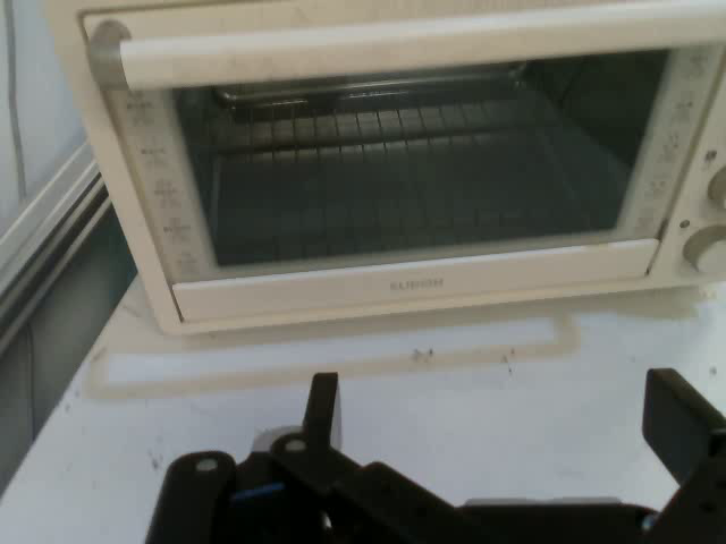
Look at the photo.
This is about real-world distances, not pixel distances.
Question: What's the straight distance from the point at x=376, y=275 over to the point at x=616, y=275?
Answer: 8.0 in.

Question: Of the two, the point at x=231, y=59 and the point at x=253, y=374, which one is farther back?
Answer: The point at x=253, y=374.

Question: Estimate depth: the point at x=9, y=521.
Answer: 19.2 in.

Question: So is the point at x=482, y=384 further from the camera than 40 in, would you say?
Answer: No.

Question: does the camera sit more than 12 in from the point at x=60, y=419
Answer: Yes.

Question: How far from the camera would you say the point at x=376, y=275 is?
Answer: 22.1 in.

Question: Would you say the point at x=616, y=275 lies more than 48 in from where the camera is?
Answer: No.

